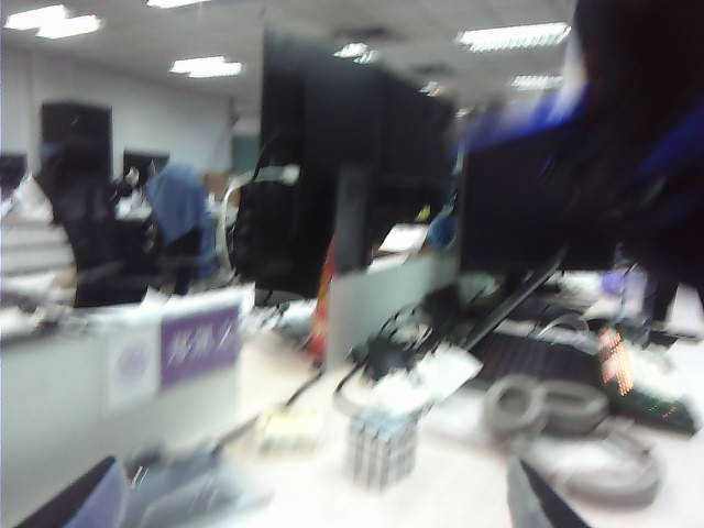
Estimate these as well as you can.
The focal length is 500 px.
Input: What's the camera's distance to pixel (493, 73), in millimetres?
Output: 5671
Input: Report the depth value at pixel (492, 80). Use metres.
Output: 5.761
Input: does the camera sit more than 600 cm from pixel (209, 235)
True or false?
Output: false
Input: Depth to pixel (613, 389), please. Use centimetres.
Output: 70.6
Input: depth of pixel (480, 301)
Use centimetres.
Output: 135.4
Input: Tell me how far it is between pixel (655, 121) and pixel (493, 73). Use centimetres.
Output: 606.7
